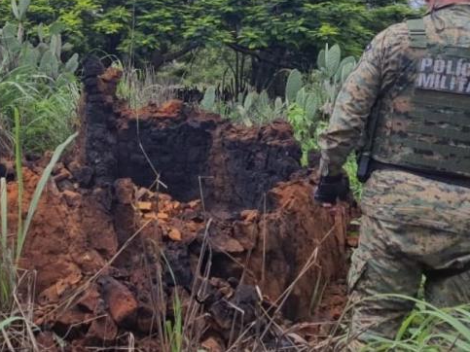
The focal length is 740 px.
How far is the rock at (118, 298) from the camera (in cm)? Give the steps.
Endpoints: (109, 276), (128, 326)
True span ≈ 16.8 cm
Span in the image = √((128 − 109)² + (326 − 276)²) = 53 px
Depth = focal length × true span ÷ span in the image = 740 × 16.8 ÷ 53 = 234.6 cm
